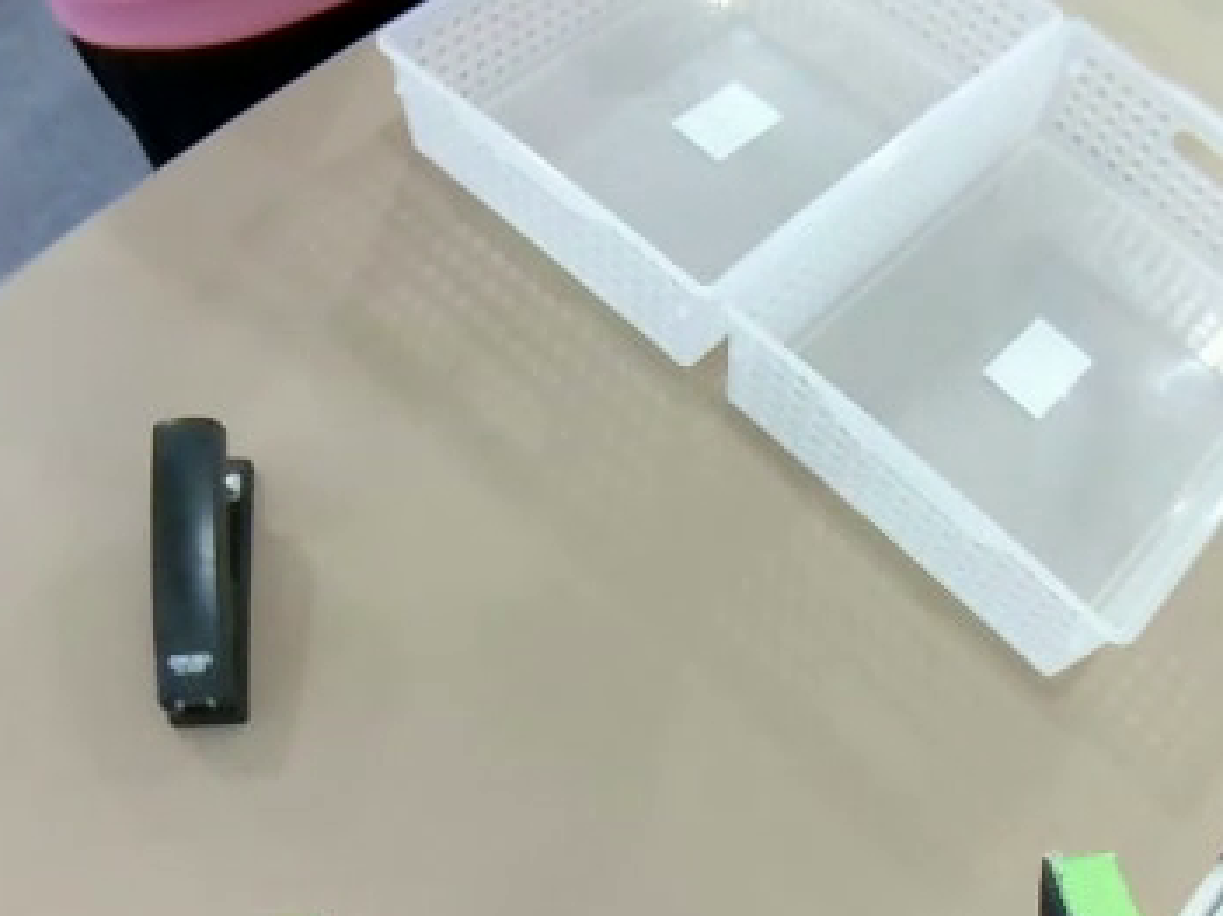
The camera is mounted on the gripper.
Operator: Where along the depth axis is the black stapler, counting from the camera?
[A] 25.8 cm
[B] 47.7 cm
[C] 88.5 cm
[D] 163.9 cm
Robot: B
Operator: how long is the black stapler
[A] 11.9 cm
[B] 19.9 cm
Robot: A
